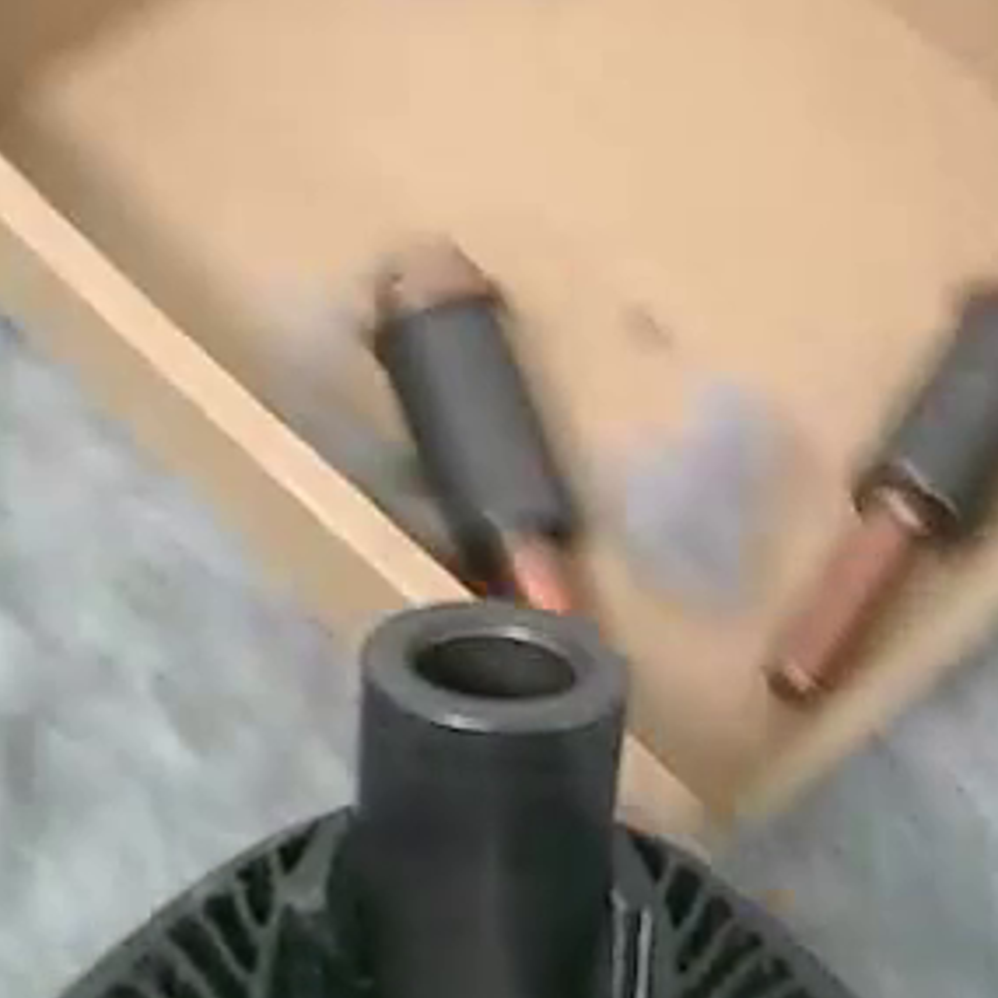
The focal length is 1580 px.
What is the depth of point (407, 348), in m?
0.22
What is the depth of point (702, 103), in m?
0.26
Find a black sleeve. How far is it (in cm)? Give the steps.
Pixel: (481, 786)
Opposite edges: (344, 859), (613, 877)
Span in the image = √((613 - 344)² + (877 - 859)²) = 270 px
Actual span ≈ 2.0 cm
Distance = focal length · actual span / span in the image = 1580 · 2.0 / 270 = 11.7 cm
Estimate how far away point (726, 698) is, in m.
0.21
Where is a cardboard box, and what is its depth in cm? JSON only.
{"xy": [92, 309], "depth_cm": 19.2}
